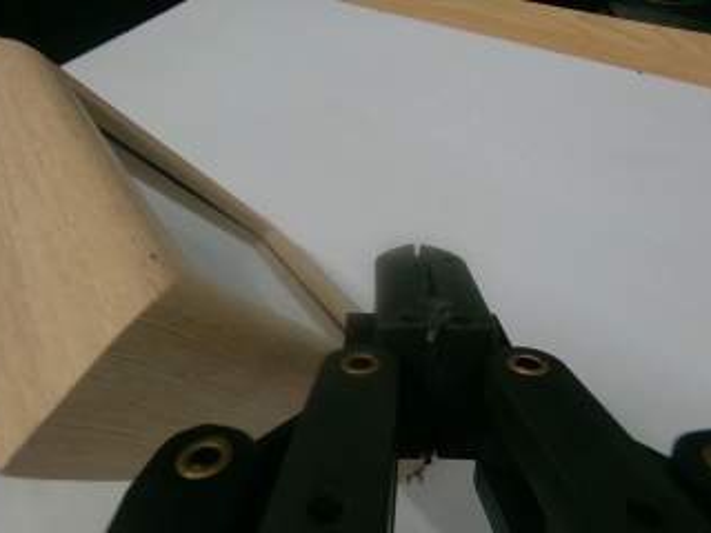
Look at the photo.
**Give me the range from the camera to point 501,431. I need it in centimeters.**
6.7 centimeters

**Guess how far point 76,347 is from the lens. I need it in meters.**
0.064 meters

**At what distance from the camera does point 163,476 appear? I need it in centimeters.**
5.3 centimeters

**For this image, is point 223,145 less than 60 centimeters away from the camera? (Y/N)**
Y

